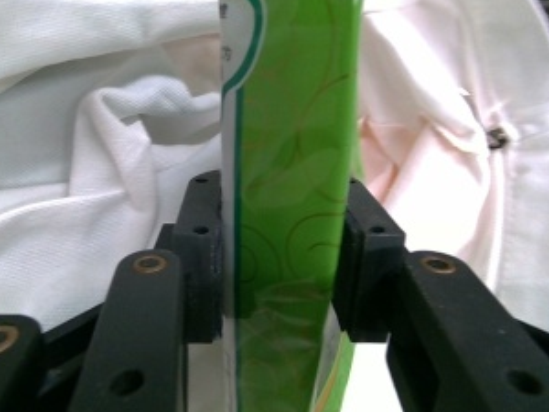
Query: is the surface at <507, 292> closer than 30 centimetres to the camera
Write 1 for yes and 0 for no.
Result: 1
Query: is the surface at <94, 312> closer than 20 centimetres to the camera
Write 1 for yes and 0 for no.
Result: 1
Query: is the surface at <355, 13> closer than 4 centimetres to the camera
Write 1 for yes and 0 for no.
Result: 0
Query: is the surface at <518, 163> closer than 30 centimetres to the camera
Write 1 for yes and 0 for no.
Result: 1
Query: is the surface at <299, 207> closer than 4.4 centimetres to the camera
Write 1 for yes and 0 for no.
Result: 0
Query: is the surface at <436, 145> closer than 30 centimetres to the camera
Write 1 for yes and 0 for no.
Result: 1
